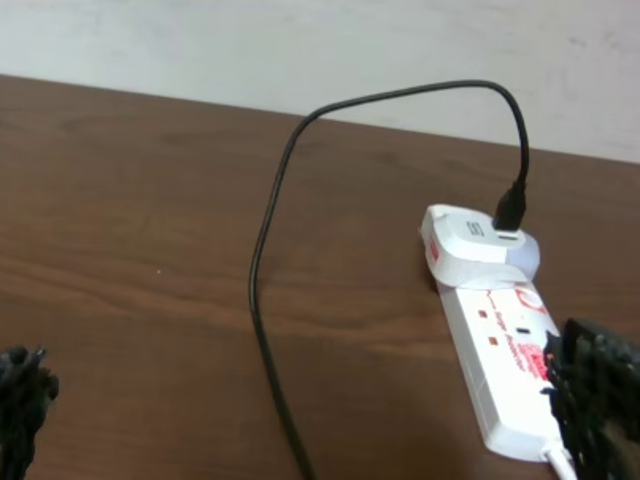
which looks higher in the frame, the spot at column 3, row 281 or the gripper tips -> the spot at column 3, row 281
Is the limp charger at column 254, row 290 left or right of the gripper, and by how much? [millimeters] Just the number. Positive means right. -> -18
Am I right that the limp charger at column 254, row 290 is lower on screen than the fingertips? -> no
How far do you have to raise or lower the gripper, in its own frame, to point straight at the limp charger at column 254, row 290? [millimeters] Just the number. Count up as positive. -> -135
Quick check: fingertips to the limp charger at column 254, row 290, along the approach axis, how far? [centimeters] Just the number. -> 21.9
